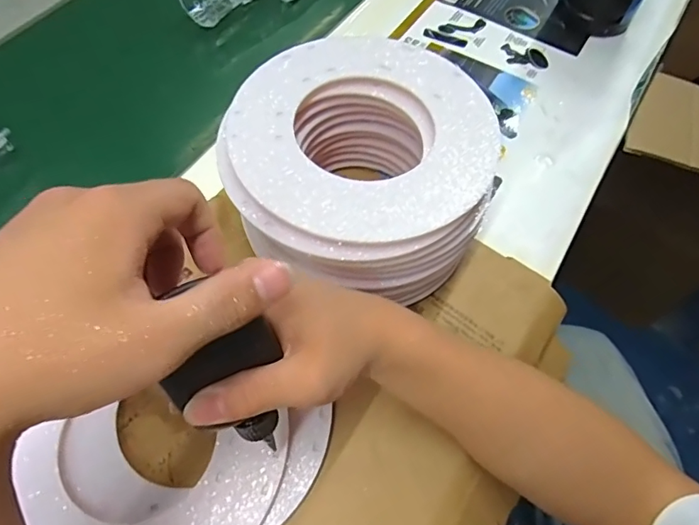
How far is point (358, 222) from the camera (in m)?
0.345
